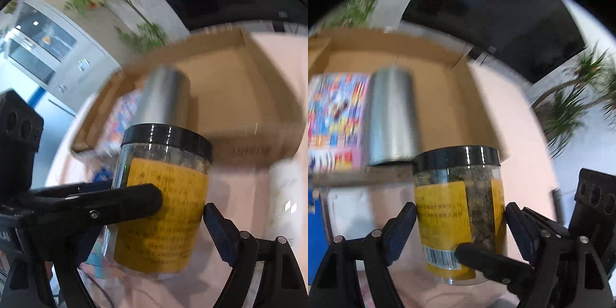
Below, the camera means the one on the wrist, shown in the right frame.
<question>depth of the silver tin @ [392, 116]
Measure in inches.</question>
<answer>Approximately 6.5 inches</answer>
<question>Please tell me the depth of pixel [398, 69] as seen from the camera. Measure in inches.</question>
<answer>Approximately 7.5 inches</answer>
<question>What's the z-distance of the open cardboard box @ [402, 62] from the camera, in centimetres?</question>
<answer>Approximately 31.2 centimetres</answer>
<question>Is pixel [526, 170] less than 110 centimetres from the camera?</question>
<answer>Yes</answer>
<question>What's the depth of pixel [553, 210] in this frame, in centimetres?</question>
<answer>Approximately 49.8 centimetres</answer>
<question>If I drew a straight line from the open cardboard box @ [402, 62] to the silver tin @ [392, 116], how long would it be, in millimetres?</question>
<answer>Approximately 258 millimetres</answer>
